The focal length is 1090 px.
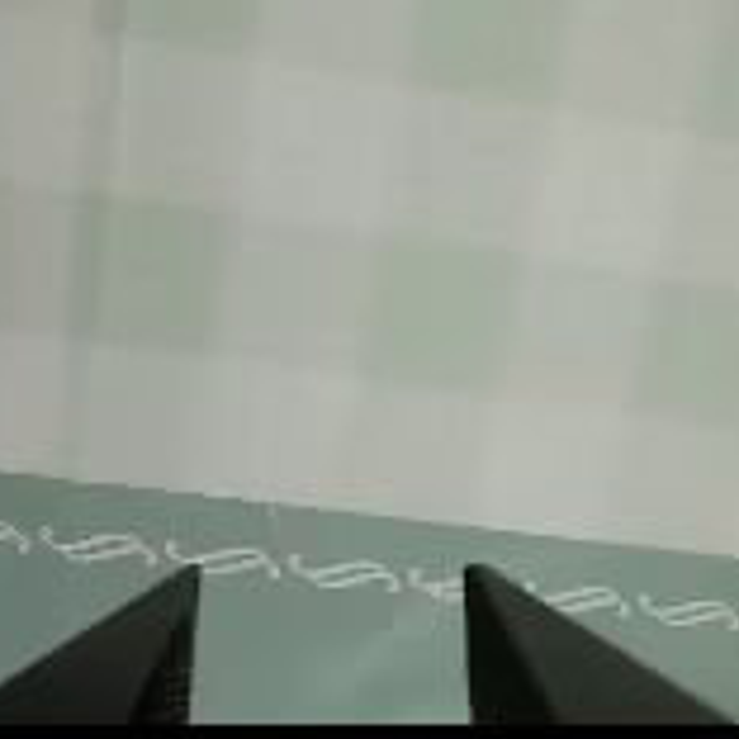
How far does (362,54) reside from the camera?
0.993ft

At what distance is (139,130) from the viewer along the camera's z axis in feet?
0.977

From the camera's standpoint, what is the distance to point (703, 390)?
1.108 feet

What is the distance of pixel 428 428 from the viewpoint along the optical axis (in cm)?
32.8

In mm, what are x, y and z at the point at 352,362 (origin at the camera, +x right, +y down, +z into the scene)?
(-5, -2, 320)

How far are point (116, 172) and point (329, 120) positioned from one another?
61mm

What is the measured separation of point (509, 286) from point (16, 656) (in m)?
0.183

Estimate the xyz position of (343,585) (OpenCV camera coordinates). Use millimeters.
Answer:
(-8, 66, 331)

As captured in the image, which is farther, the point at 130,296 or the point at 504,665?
the point at 130,296

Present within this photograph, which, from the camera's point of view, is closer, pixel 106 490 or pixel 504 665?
pixel 504 665

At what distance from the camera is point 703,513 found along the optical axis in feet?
1.135

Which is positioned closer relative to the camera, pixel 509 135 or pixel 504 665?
pixel 504 665

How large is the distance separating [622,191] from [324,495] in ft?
0.411

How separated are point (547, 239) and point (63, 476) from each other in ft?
0.516

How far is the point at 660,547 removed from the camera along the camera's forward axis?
34.5cm

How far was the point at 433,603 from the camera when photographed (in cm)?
33.6

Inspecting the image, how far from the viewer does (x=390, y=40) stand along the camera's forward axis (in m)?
0.303

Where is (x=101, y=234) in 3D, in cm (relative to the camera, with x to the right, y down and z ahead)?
(-7.5, -3.8, 30.2)

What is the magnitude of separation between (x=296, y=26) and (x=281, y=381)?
0.327 ft

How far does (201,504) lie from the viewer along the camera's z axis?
0.320 metres
